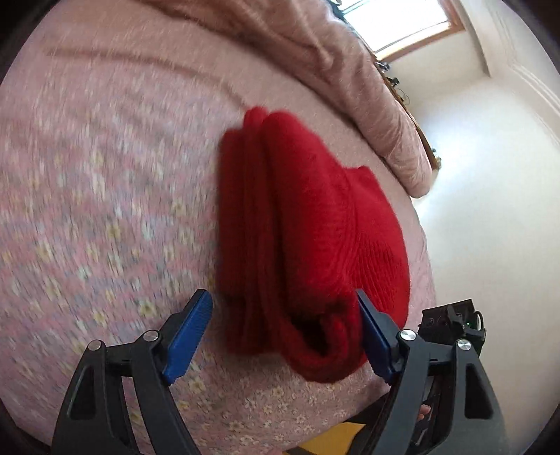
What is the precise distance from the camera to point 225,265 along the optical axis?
0.144 meters

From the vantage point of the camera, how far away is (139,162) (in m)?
0.123

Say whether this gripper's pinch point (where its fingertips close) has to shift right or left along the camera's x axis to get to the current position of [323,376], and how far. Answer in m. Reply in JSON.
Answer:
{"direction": "right", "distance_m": 0.022}

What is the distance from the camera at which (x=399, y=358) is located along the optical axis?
61 mm

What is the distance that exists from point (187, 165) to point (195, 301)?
10.7 cm

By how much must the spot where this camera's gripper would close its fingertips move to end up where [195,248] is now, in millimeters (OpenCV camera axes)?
(-57, -26, 6)

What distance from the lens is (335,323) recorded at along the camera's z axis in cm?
9.2

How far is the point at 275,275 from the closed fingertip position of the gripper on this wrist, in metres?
0.022

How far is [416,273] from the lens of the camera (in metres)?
0.548

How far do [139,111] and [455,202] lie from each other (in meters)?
2.342

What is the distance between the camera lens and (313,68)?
36.5 centimetres

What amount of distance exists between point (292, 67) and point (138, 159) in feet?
1.344

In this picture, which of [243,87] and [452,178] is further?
[452,178]

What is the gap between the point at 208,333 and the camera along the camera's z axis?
122 mm

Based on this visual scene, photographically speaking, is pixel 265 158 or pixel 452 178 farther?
pixel 452 178

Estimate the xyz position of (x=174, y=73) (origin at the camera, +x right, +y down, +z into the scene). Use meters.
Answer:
(-0.119, -0.181, 0.169)

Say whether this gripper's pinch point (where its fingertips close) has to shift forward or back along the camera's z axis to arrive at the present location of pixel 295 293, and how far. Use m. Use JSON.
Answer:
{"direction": "back", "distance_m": 0.031}

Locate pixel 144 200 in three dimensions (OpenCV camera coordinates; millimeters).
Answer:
(-89, -23, 120)

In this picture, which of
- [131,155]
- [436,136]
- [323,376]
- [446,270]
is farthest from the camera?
[436,136]

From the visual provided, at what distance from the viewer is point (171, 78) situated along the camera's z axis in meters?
0.165

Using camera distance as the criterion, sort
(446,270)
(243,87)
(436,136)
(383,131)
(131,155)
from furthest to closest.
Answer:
(436,136) → (446,270) → (383,131) → (243,87) → (131,155)

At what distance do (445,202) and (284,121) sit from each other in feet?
7.364

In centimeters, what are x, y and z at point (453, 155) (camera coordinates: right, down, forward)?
(187.5, -86.2, 166.6)

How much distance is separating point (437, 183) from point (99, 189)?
2.467 m

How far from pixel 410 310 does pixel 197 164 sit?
51.4cm

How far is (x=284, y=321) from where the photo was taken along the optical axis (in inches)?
4.14

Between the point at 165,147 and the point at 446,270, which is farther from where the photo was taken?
the point at 446,270
